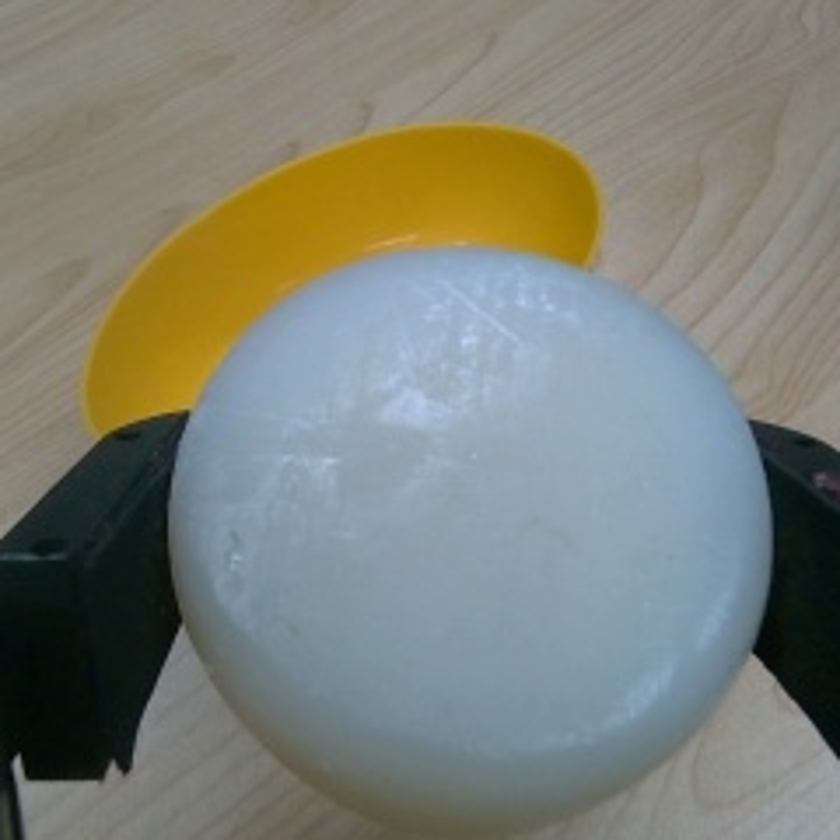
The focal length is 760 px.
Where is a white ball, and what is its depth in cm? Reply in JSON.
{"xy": [474, 502], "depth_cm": 7.4}
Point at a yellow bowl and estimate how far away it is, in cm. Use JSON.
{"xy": [425, 183], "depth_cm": 19.4}
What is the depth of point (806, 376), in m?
0.216
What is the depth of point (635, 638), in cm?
7.1
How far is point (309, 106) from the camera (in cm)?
27.9
